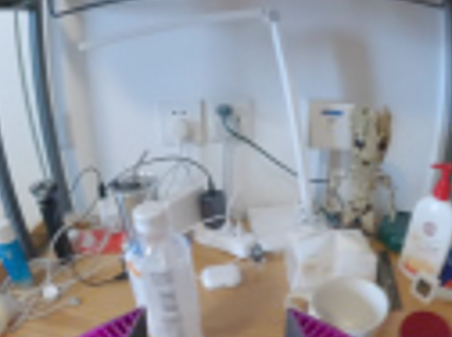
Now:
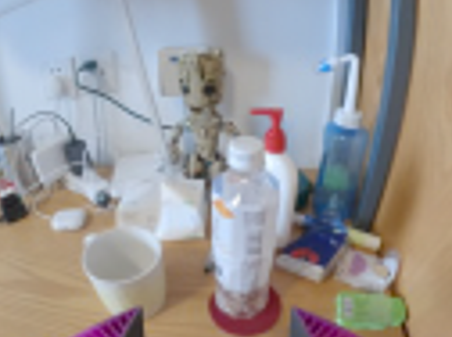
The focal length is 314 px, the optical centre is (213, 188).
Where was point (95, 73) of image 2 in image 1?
[230, 119]
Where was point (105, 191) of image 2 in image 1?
[258, 245]
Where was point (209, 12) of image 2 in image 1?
[347, 68]
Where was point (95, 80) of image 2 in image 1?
[227, 127]
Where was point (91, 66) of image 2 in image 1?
[225, 112]
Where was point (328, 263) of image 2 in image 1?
out of view
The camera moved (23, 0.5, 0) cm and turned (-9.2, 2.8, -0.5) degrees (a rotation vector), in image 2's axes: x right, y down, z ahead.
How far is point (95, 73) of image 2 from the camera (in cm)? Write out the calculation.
Match in image 1: (230, 119)
Lens distortion: too large to triangulate
Depth ≈ 54.6 cm
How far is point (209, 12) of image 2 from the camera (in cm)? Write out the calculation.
Match in image 1: (347, 68)
Lens distortion: too large to triangulate
Depth ≈ 47.8 cm
